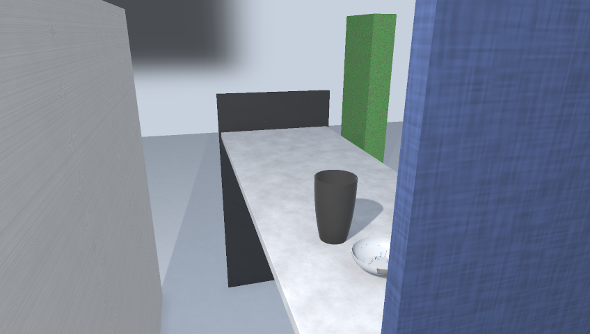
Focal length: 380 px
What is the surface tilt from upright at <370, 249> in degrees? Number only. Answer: 54
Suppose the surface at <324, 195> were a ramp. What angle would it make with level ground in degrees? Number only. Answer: 88
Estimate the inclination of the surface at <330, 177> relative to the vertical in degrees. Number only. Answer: 1
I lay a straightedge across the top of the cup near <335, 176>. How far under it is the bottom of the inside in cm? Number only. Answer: 14.6
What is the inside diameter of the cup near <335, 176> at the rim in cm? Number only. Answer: 9.0
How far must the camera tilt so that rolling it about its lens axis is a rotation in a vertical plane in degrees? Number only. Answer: 20
